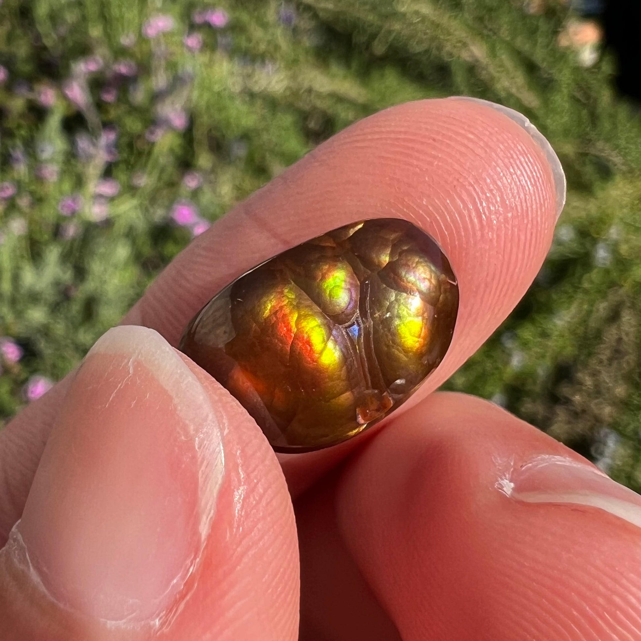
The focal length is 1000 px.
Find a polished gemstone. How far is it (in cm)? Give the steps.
Pixel: (330, 332)
Edges: (224, 386), (451, 270)
Size in pixels = √((451 - 224)² + (386 - 270)²) = 255 px
Real size ≈ 1.3 cm
Distance = focal length × real size / size in pixels = 1000 × 1.3 / 255 = 5.1 cm
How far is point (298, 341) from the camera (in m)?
0.05
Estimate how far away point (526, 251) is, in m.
0.06
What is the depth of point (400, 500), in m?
0.06
